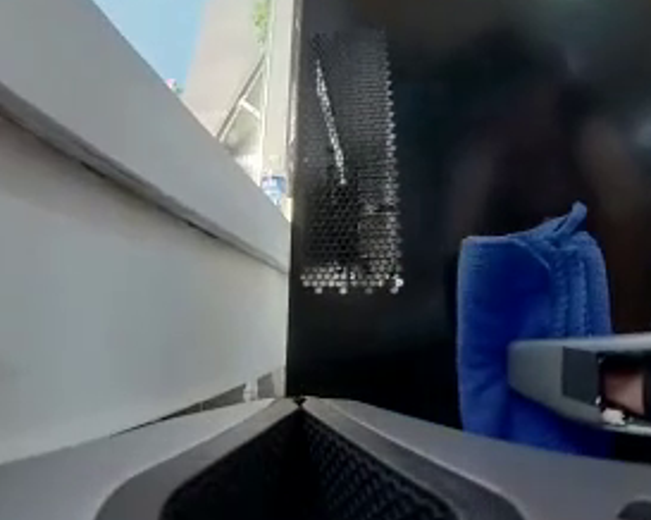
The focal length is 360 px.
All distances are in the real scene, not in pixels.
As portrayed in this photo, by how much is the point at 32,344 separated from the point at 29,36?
181mm

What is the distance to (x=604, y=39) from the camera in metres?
0.216

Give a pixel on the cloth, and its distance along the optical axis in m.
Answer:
(521,325), 0.181 m

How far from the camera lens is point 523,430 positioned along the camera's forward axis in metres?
0.165

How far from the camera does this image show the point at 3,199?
0.161 metres

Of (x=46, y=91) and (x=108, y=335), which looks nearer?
(x=46, y=91)

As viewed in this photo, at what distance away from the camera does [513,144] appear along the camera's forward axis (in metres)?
0.217

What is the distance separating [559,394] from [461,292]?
2.76 inches

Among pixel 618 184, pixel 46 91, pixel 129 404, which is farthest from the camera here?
pixel 129 404

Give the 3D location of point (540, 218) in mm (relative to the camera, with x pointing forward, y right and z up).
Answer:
(208, 134, 24)

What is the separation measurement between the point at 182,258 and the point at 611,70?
0.420m

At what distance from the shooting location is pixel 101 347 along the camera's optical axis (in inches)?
9.54

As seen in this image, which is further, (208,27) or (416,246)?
(208,27)

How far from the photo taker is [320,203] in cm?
23.1

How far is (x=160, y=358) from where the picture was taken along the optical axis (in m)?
0.318

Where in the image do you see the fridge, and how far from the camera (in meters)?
(492, 158), 0.219 meters

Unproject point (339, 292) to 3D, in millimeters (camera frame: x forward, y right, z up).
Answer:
(221, 9, -20)

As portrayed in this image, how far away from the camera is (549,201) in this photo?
20.9cm

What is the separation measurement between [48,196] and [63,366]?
4.49 inches
